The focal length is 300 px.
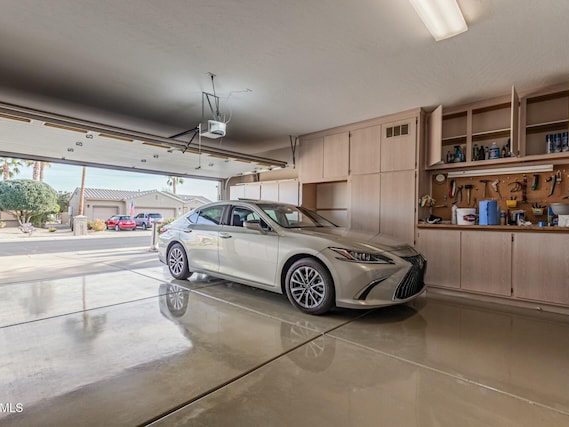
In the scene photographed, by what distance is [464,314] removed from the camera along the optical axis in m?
3.51

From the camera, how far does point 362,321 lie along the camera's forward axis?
3147 millimetres

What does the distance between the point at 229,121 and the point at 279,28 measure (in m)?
2.92

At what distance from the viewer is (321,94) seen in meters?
4.24

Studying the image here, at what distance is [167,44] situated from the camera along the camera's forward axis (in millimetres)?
2917

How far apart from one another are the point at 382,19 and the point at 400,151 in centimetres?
274

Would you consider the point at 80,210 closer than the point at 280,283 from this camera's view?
No

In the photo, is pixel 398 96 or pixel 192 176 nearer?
pixel 398 96

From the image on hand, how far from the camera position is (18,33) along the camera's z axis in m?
2.68

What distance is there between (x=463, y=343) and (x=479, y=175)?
3.05 metres

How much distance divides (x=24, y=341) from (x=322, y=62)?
3.89 m

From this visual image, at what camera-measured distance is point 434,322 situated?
3.19 metres

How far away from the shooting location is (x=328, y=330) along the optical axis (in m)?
2.86

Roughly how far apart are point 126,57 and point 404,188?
14.1ft

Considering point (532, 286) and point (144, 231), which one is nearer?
point (532, 286)

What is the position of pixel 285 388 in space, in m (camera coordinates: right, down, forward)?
(0.00, 1.09, 1.85)

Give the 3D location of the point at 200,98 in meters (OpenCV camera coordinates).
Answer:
(-1.24, -1.69, 4.34)

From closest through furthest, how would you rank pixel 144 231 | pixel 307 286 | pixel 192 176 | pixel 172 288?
pixel 307 286 → pixel 172 288 → pixel 192 176 → pixel 144 231

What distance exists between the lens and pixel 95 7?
2369 mm

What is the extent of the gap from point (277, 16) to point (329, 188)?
4417mm

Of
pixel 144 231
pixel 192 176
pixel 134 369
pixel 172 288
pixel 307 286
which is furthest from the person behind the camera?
pixel 144 231

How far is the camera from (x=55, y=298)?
3665mm

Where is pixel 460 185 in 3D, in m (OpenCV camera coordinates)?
(2.79, -0.45, 4.88)
